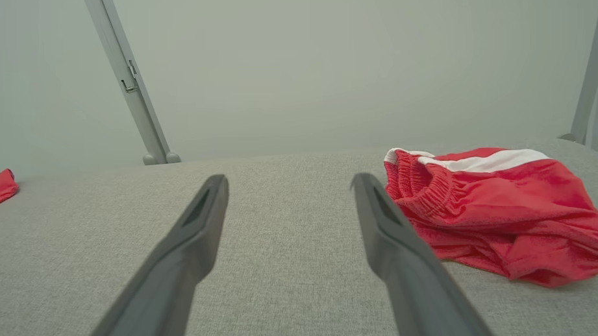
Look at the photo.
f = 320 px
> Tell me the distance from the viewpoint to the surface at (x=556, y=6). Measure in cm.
The depth is 53.5 centimeters.
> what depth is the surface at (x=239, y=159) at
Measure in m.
0.478 meters from the camera.
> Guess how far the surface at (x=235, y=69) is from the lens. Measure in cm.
Maybe 69.4 centimeters.
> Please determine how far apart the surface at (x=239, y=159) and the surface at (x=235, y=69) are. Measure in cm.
~30.1 centimeters
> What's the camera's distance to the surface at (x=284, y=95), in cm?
Its depth is about 70.3 centimeters.
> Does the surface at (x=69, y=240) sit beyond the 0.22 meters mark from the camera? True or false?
true
